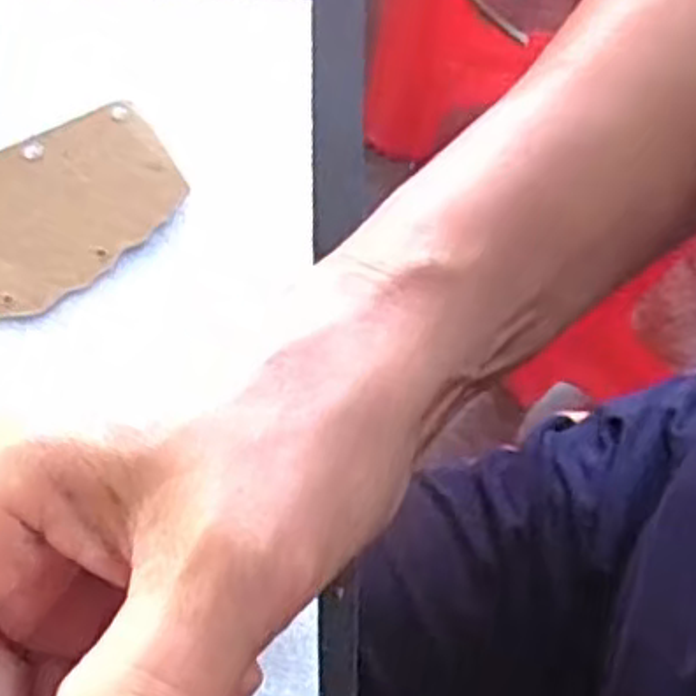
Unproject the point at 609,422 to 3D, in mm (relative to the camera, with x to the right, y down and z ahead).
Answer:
(113, 33, 461)

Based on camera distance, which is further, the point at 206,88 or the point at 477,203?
the point at 206,88

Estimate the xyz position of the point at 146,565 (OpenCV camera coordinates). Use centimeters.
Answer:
(-3.4, 3.6, 16.4)

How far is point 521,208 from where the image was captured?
0.23 metres

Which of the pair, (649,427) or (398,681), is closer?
(398,681)

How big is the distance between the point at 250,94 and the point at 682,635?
22.6cm

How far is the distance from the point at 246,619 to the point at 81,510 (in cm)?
3.6

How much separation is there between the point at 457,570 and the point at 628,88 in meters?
0.22

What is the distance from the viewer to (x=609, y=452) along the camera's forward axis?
0.45 m

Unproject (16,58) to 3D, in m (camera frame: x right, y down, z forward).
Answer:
(-0.108, -0.095, 0.317)

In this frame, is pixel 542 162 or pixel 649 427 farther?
pixel 649 427

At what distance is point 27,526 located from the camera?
0.17m

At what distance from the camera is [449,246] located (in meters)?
0.21

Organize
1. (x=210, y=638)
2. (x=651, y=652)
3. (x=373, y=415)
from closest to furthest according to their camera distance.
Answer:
(x=210, y=638) → (x=373, y=415) → (x=651, y=652)

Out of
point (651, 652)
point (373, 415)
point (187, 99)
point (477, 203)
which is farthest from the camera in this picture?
point (651, 652)

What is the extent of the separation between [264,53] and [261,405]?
18.1cm

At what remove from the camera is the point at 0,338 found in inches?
10.75

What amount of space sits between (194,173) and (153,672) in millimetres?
182

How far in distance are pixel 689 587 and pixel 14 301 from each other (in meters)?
0.24

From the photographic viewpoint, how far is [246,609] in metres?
0.16

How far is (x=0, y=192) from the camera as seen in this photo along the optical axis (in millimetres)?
292

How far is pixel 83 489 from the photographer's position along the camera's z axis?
0.561ft

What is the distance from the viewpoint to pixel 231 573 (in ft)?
0.53
